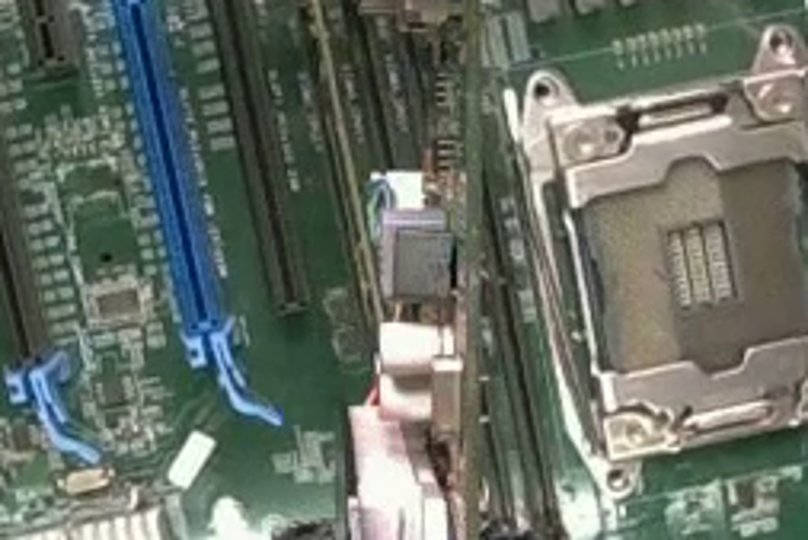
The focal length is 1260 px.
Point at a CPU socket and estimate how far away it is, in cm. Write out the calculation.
Location: (694, 218)
Opposite edges: (667, 92), (733, 437)
Size in pixels = √((733 − 667)² + (437 − 92)²) = 351 px
Actual size ≈ 8.3 cm
Depth = focal length × actual size / size in pixels = 1260 × 8.3 / 351 = 29.8 cm
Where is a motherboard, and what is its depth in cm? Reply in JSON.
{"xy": [33, 59], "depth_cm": 28.0}
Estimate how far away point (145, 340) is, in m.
0.293
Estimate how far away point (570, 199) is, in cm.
29.0
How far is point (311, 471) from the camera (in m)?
0.297
